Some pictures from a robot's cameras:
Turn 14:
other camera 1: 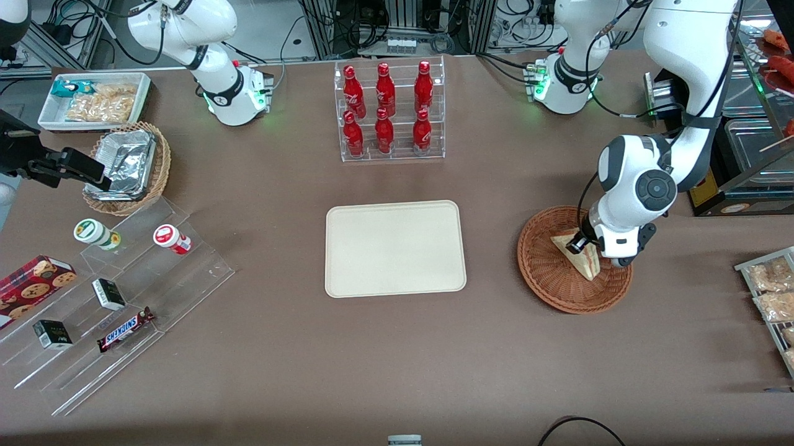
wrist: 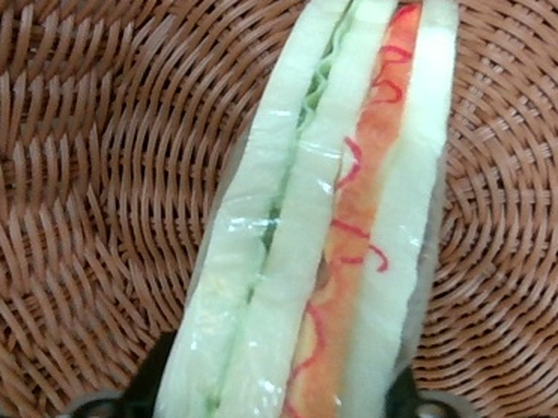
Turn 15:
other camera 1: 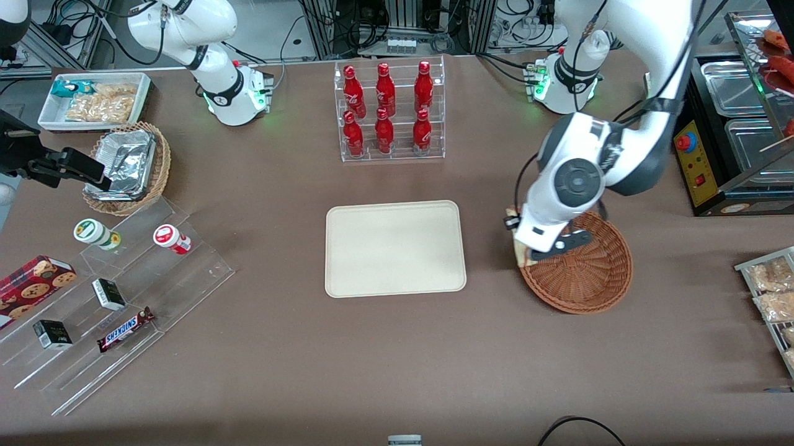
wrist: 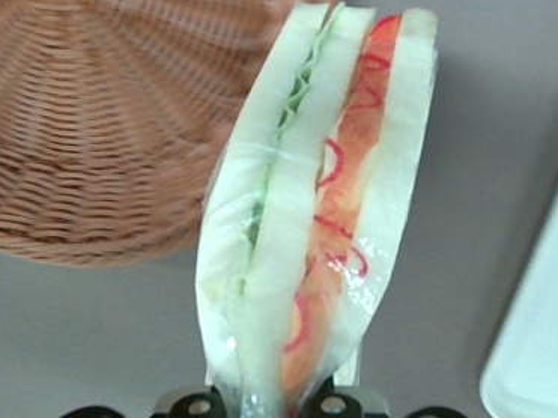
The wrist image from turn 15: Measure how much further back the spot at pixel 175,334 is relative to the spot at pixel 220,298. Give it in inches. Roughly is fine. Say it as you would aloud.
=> Eleven inches
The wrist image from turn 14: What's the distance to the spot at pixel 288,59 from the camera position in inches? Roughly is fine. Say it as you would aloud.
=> Seven inches
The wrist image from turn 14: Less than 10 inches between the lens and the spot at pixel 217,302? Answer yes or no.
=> Yes
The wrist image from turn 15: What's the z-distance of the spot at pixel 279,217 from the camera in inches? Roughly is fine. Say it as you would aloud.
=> Five inches
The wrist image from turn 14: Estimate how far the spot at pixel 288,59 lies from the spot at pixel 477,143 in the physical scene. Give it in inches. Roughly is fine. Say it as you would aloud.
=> Three inches
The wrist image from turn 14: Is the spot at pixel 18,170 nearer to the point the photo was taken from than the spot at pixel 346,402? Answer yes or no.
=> No
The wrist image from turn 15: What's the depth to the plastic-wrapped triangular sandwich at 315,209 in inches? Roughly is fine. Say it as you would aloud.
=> Five inches
